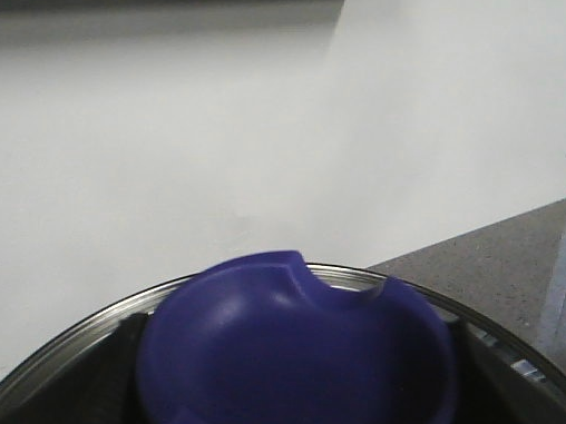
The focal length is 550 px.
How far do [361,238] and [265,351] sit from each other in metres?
0.46

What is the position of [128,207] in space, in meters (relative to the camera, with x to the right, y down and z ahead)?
(-0.115, -0.003, 0.412)

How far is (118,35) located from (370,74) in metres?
0.22

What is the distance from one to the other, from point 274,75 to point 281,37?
2.9 centimetres

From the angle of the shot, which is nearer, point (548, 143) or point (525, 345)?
point (525, 345)

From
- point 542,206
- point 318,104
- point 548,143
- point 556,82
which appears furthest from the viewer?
point 542,206

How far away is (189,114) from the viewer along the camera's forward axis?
407 millimetres

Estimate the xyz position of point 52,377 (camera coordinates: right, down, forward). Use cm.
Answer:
(-3.4, 2.5, 8.4)

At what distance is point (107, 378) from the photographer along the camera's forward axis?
9.5cm

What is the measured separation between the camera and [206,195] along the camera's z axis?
1.453 ft

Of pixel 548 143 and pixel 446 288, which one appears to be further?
pixel 548 143

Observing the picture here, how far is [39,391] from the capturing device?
0.08 metres

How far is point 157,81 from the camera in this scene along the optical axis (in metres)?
0.38

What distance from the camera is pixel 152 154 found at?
40.4cm

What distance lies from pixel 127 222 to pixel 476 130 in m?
0.38

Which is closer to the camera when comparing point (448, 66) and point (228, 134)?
point (228, 134)

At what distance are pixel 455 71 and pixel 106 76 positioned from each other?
33.0 centimetres

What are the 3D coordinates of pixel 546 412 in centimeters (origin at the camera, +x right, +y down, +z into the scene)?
(3.9, 2.9, 8.1)

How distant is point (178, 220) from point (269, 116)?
111 millimetres

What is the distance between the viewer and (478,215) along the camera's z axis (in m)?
0.65

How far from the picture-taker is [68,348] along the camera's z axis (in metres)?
0.22

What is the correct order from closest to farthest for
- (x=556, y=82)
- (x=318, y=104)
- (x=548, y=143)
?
1. (x=318, y=104)
2. (x=556, y=82)
3. (x=548, y=143)

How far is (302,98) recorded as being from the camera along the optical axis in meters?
0.45
